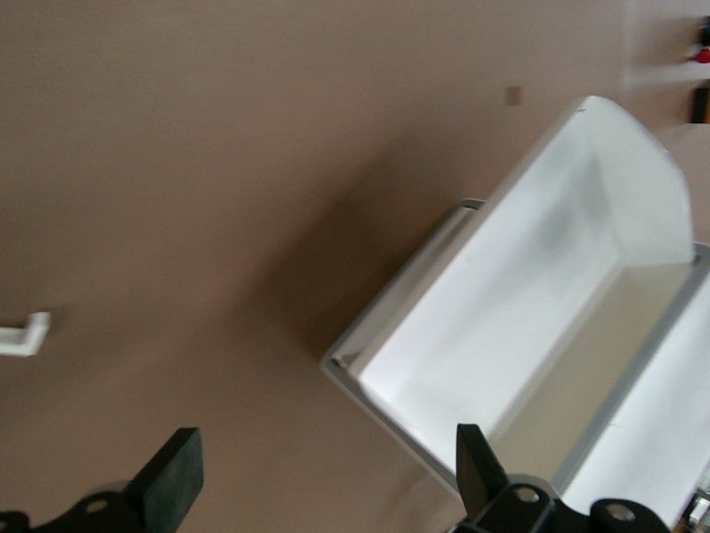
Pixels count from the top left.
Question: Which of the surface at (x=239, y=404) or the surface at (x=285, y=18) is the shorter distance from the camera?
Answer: The nearer one is the surface at (x=285, y=18).

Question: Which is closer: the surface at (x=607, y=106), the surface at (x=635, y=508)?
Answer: I'd say the surface at (x=635, y=508).

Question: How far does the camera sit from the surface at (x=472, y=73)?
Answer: Its depth is about 20.2 inches.

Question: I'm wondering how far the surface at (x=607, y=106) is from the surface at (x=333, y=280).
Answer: About 12.0 inches, straight-line.

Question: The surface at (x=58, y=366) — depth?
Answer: 13.7 inches or so.

